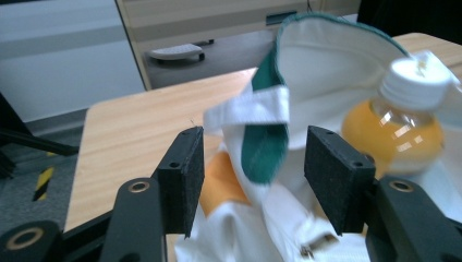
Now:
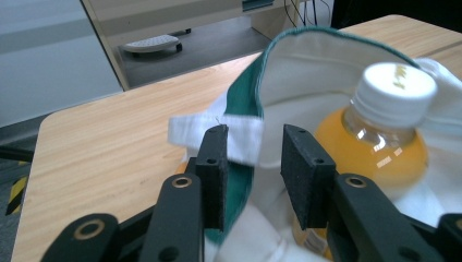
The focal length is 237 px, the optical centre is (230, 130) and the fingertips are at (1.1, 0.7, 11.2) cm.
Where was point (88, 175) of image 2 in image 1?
[130, 156]
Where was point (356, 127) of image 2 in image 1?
[383, 110]
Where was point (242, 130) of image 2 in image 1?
[272, 99]
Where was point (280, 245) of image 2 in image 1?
[308, 217]
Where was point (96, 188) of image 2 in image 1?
[137, 167]
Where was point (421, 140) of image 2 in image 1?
[436, 122]
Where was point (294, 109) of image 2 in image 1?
[318, 107]
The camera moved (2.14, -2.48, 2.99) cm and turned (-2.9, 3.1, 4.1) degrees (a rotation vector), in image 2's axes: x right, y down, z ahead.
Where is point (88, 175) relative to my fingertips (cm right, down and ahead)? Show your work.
Same point in image 1: (130, 156)
Lens distortion: small
Corrected for the turn = (130, 156) rotated by (2.9, -3.1, -4.1) degrees = (117, 152)
Shift in x = 117 - 88 = 29 px
Pixels from centre = 117 - 230 = -113 px
Depth = (focal length × move right - pixels from centre × move ahead) / shift = (237 × 2.14 - (-113) × 2.99) / 29 = (507.18 - (-337.87)) / 29 = 845.05 / 29 = 29.1 cm
Right of the camera ≈ -17.6 cm
Down from the camera ≈ 5.5 cm
Offset = (right, down, depth) - fingertips = (-17.6, 5.5, 29.1) - (1.1, 0.7, 11.2) = (-18.7, 4.8, 17.9) cm
Between the fingers? no
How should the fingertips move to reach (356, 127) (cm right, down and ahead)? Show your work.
Same point in image 1: (383, 110)
Lens distortion: small
Corrected for the turn = (383, 110) rotated by (2.9, -3.1, -4.1) degrees = (364, 89)
Shift in y = 89 - 127 = -38 px
Pixels from centre = 89 - 130 = -41 px
Depth = (focal length × move down - pixels from centre × move ahead) / shift = (237 × (-2.48) - (-41) × 2.99) / (-38) = (-587.76 - (-122.59)) / (-38) = -465.17 / (-38) = 12.2 cm
Right of the camera = (x - centre x) × depth / focal length = (356 - 230) × 12.2 / 237 = 6.5 cm
Down from the camera = (y - centre y) × depth / focal length = (127 - 130) × 12.2 / 237 = -0.2 cm
Offset = (right, down, depth) - fingertips = (6.5, -0.2, 12.2) - (1.1, 0.7, 11.2) = (5.4, -0.9, 1.0) cm
Between the fingers? no
